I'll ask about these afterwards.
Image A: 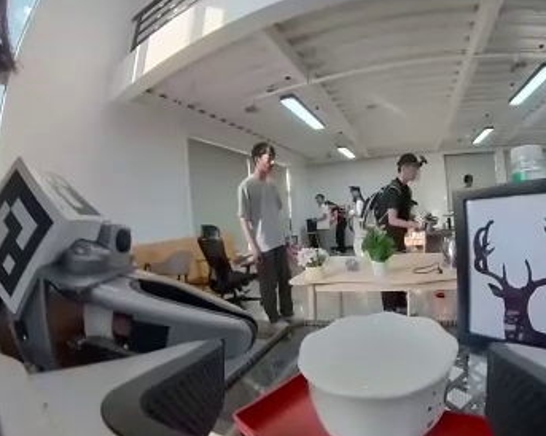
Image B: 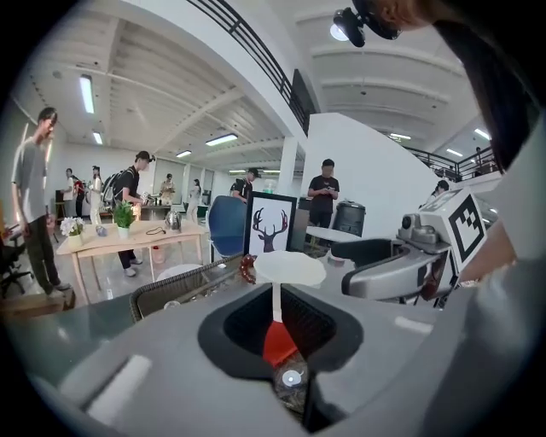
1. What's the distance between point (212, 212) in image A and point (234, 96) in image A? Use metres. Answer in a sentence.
The direct distance between point (212, 212) in image A and point (234, 96) in image A works out to 1.82 metres.
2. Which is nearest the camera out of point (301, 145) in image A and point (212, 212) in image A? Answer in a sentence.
Between point (212, 212) in image A and point (301, 145) in image A, the nearer to the camera turns out to be point (212, 212) in image A.
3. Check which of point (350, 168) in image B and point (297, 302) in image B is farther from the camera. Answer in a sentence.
Of point (350, 168) in image B and point (297, 302) in image B, the one farther from the camera is point (350, 168) in image B.
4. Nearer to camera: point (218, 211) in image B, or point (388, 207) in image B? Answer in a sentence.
In the comparison between point (218, 211) in image B and point (388, 207) in image B, the closer to the camera is point (218, 211) in image B.
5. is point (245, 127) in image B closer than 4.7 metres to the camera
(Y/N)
Y
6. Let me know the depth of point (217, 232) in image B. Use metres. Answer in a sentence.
The camera's distance to point (217, 232) in image B comes out to 1.09 metres.
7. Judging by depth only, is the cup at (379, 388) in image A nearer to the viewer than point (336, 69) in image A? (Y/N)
Y
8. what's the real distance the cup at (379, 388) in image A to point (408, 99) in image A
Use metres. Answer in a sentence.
distance from the cup at (379, 388) in image A to point (408, 99) in image A is roughly 4.09 metres
